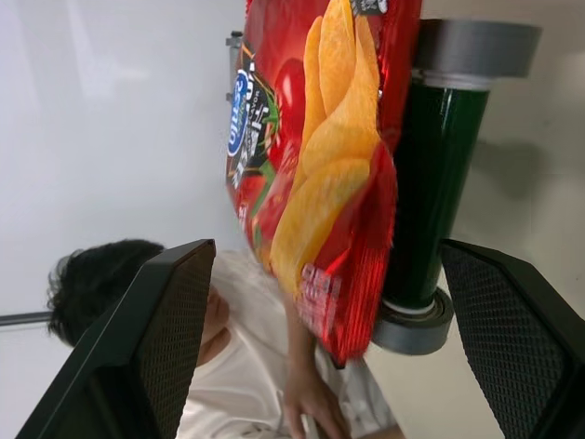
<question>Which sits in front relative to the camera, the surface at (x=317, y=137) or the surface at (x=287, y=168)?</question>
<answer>Looking at the surface at (x=317, y=137) and the surface at (x=287, y=168), the camera sits closer to the surface at (x=317, y=137).</answer>
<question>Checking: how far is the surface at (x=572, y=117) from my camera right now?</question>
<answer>Along the camera's viewing axis, the surface at (x=572, y=117) is 13.3 cm out.</answer>
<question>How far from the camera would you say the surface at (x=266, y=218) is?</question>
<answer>Seen from the camera, the surface at (x=266, y=218) lies at a depth of 16.3 cm.</answer>
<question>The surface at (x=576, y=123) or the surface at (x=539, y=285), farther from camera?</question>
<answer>Seen from the camera, of the surface at (x=576, y=123) and the surface at (x=539, y=285) the further one is the surface at (x=576, y=123).</answer>
